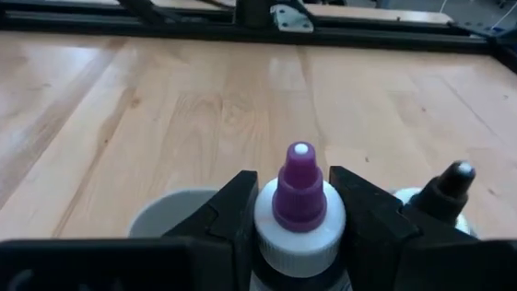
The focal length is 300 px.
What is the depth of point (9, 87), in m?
0.306
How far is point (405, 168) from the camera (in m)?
0.256
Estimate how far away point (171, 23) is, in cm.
40.6
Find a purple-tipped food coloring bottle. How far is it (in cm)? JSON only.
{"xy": [299, 201], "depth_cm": 7.4}
